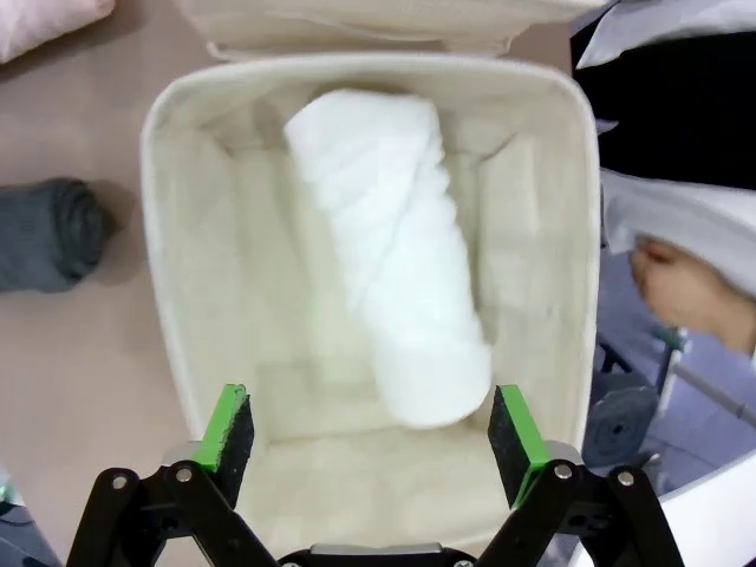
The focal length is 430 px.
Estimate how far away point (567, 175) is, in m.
0.225
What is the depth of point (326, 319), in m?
0.316
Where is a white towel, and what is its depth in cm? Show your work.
Location: (396, 254)
Edge pixels: (339, 276), (461, 232)
Apparent span = sqrt((461 - 339)^2 + (276 - 232)^2) = 130 px
Physical span: about 7.5 cm
Depth = focal length * physical span / apparent span = 430 * 7.5 / 130 = 24.8 cm
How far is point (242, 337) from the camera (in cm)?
28.7
